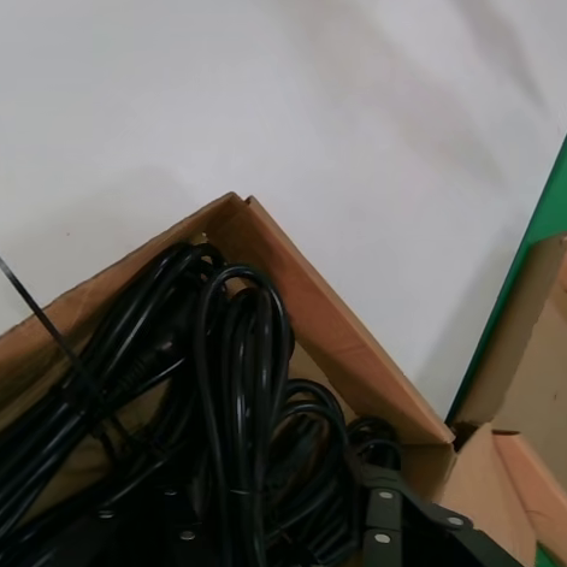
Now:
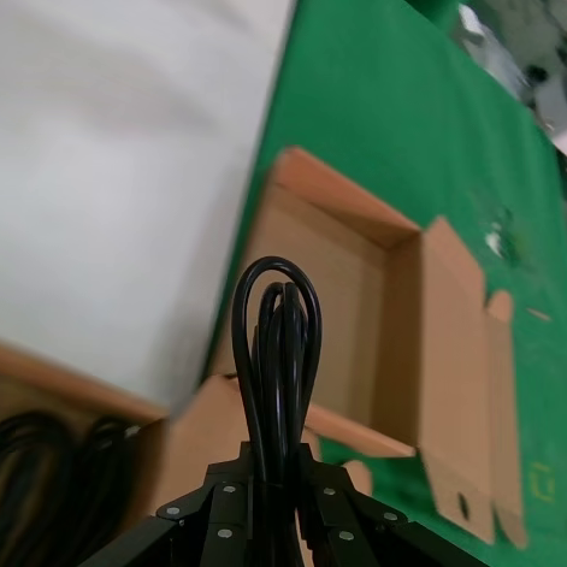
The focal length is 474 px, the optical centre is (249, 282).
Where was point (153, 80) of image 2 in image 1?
[460, 123]
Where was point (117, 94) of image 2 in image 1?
[431, 124]
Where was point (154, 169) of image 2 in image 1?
[446, 202]
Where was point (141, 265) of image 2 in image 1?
[418, 286]
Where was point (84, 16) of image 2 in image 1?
[420, 48]
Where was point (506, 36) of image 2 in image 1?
out of view
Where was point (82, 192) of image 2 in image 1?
[388, 198]
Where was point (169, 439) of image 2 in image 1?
[449, 468]
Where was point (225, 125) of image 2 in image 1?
[509, 187]
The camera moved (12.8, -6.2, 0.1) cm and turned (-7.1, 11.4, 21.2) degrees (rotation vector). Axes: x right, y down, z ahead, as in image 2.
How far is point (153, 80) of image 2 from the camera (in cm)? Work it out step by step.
Match in image 1: (460, 123)
Lens distortion: small
Corrected for the turn = (460, 123) rotated by (7.1, -11.4, -21.2) degrees = (285, 16)
Disparity in x = 285 − 153 = 132 px
Pixels from centre = 285 − 249 = 36 px
Depth = (focal length × move right − pixels from centre × move ahead) ÷ disparity = (474 × 12.8 − 36 × 0.1) ÷ 132 = (6067.2 − 3.6) ÷ 132 = 6063.6 ÷ 132 = 45.9 cm
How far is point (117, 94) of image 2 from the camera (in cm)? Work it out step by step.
Match in image 1: (431, 124)
Lens distortion: small
Corrected for the turn = (431, 124) rotated by (7.1, -11.4, -21.2) degrees = (259, 25)
Disparity in x = 259 − 117 = 142 px
Pixels from centre = 259 − 249 = 10 px
Depth = (focal length × move right − pixels from centre × move ahead) ÷ disparity = (474 × 12.8 − 10 × 0.1) ÷ 142 = (6067.2 − 1) ÷ 142 = 6066.2 ÷ 142 = 42.7 cm
